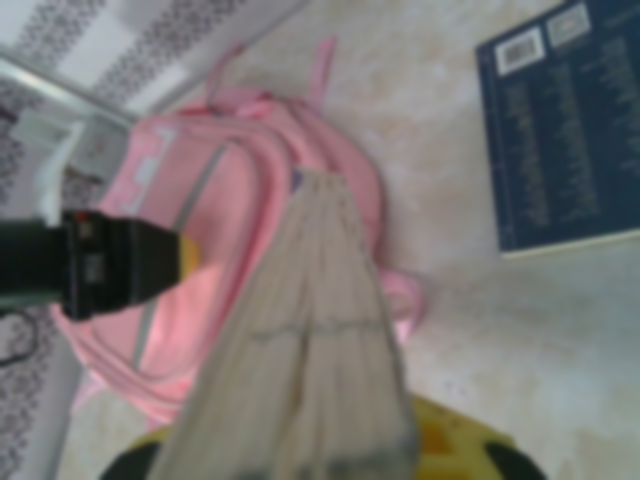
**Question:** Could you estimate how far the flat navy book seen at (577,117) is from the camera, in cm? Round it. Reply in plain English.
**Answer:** I'd estimate 27 cm.

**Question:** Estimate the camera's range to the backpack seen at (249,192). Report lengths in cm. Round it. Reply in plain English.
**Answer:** Close to 32 cm.

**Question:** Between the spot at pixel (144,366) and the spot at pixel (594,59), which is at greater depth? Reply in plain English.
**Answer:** The spot at pixel (144,366) sits farther back.

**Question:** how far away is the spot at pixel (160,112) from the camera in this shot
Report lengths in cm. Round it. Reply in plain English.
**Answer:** Roughly 86 cm.

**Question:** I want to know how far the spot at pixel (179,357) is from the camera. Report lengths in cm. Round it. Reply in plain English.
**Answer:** The camera is 36 cm from the spot at pixel (179,357).

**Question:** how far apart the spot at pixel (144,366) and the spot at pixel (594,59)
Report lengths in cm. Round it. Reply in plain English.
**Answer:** Straight line: 42 cm.

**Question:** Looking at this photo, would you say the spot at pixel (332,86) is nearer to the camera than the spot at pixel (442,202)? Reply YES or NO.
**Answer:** NO

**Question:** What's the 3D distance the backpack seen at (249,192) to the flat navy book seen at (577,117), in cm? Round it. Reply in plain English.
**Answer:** ~24 cm

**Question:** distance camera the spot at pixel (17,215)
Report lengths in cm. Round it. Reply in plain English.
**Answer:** The spot at pixel (17,215) sits about 74 cm away.

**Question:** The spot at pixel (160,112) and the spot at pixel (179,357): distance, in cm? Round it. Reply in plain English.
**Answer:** approx 65 cm

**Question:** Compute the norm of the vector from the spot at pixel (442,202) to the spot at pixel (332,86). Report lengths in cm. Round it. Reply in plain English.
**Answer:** Just about 22 cm.

